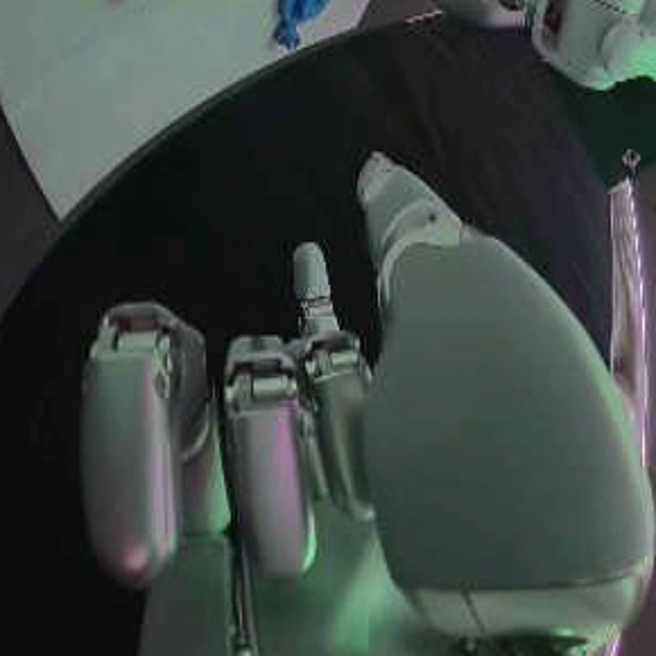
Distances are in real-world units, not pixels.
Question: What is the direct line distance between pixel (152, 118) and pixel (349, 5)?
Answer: 25.0 centimetres

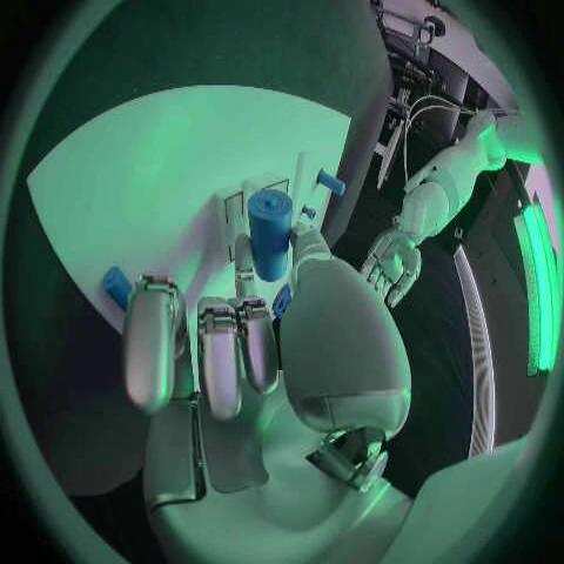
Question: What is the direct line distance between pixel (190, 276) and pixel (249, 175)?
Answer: 8.9 centimetres

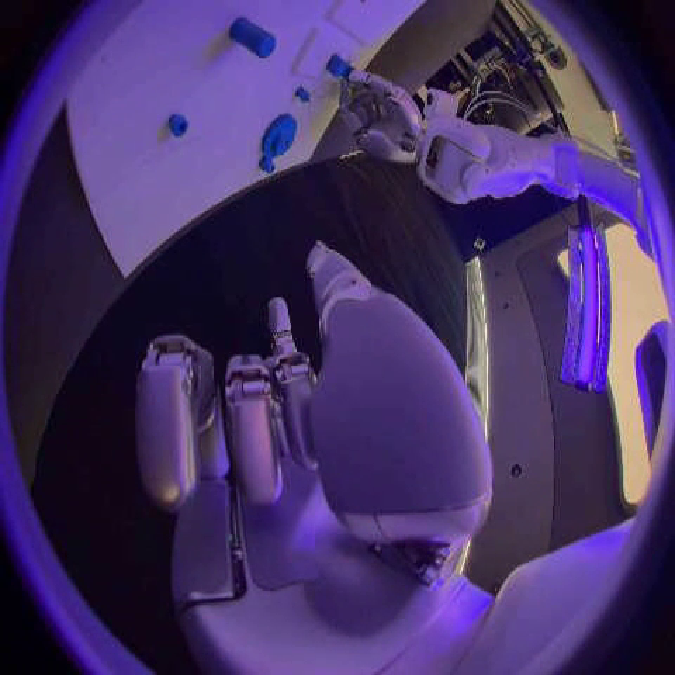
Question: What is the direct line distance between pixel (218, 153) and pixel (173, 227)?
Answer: 9.0 centimetres

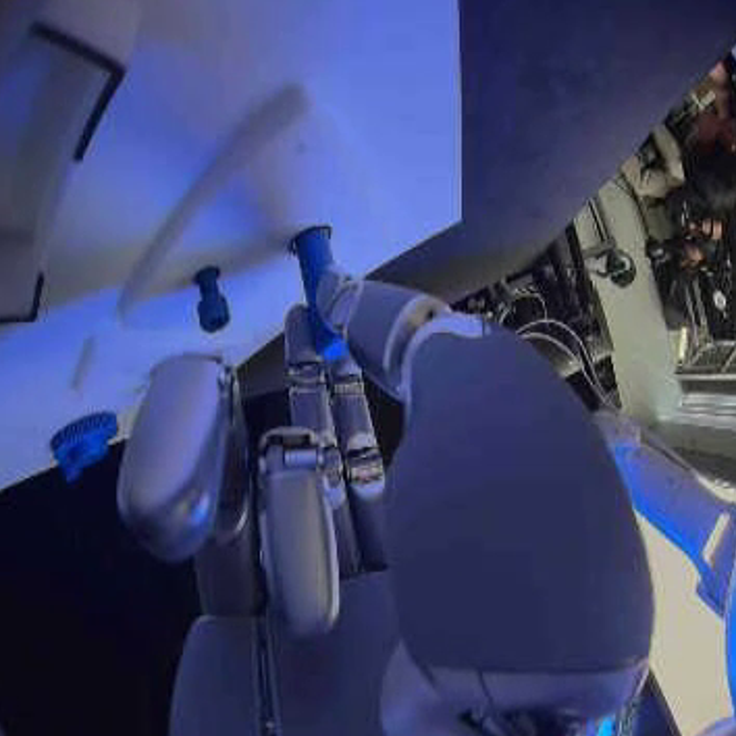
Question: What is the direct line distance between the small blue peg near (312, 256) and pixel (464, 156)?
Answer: 9.2 centimetres

